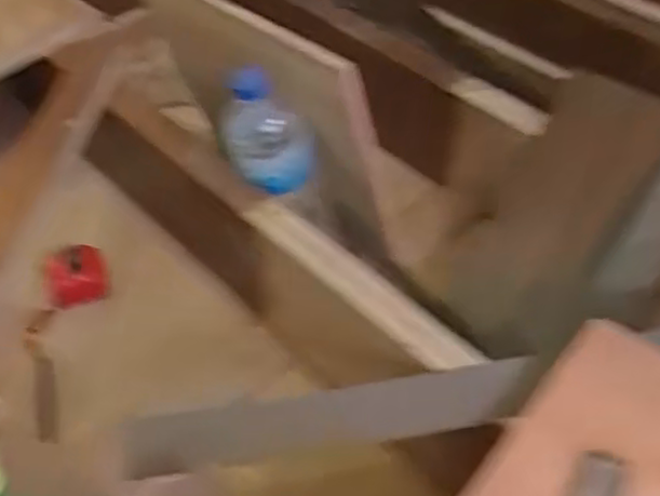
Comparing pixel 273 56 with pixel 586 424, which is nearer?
pixel 586 424

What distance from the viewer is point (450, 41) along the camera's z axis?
3.560 feet

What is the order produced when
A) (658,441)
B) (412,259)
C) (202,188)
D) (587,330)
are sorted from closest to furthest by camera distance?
(658,441) < (587,330) < (202,188) < (412,259)

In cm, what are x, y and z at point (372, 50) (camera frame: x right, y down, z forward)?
(4.9, -23.0, 90.0)

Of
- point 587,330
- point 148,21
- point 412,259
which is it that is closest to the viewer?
point 587,330

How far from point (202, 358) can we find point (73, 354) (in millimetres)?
136

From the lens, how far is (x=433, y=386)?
59.2cm

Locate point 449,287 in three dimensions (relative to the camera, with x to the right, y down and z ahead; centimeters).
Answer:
(12.6, 4.2, 82.5)

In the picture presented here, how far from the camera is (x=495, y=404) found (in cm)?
58.3

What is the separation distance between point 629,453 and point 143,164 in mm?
569

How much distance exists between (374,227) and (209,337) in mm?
206

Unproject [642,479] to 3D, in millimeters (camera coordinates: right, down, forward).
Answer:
(203, 150, 519)

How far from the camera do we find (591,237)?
76.1 centimetres

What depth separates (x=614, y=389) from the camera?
1.824 ft

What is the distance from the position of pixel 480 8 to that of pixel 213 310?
0.548 m

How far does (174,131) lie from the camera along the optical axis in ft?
2.693

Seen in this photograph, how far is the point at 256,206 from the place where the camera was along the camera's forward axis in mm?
723

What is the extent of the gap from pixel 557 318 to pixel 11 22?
70.4cm

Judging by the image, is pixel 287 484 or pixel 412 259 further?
pixel 412 259

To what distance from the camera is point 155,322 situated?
2.754 feet

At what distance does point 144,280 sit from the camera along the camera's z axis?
2.894ft

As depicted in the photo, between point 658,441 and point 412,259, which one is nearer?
point 658,441

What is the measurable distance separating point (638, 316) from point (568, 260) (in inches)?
3.37
